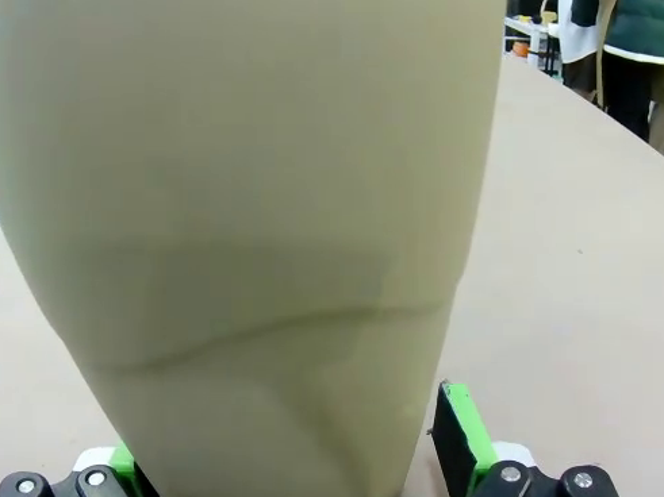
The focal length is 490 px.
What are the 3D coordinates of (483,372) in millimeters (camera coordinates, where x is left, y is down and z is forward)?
(-64, 51, 195)

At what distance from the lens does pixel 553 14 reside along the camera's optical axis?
254.4 cm

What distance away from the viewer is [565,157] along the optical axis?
39.1 cm

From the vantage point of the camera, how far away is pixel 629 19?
1297 millimetres

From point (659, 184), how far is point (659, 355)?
22.1 cm

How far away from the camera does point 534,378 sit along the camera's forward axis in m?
0.190

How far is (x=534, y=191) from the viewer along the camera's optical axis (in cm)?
33.7

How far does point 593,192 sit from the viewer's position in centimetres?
33.2

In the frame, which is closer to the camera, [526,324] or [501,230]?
[526,324]

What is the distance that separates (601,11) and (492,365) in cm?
182.0

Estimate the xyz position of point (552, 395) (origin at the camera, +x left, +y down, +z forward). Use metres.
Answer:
(-0.091, 0.059, 0.181)

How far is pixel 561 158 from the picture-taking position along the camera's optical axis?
38.8cm

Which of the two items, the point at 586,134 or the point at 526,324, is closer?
the point at 526,324

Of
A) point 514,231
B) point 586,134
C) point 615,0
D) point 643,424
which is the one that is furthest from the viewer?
point 615,0

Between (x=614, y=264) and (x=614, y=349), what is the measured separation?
0.075 meters

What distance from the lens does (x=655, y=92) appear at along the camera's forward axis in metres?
1.585

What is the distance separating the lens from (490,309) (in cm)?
22.9

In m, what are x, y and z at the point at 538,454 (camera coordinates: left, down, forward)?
(-0.077, 0.075, 0.158)

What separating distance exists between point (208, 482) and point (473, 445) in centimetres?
6.0

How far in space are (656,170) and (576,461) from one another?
0.329 metres

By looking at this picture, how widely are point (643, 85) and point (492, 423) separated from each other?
182.6 centimetres

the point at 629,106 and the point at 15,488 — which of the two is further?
the point at 629,106

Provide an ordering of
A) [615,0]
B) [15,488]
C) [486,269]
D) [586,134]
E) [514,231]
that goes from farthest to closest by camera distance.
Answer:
[615,0], [586,134], [514,231], [486,269], [15,488]
